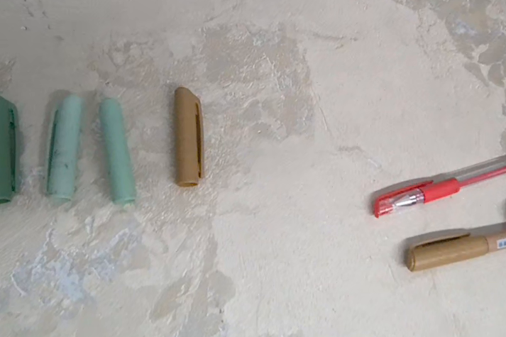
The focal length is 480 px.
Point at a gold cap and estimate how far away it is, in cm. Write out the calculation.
Location: (188, 136)
Opposite edges: (188, 88), (190, 186)
Span in pixels = √((190 - 188)² + (186 - 88)²) = 98 px
Physical span ≈ 5.8 cm
Distance = focal length · physical span / span in pixels = 480 · 5.8 / 98 = 28.4 cm
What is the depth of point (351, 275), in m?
0.30
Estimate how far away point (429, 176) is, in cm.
33.6
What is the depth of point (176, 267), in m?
0.28
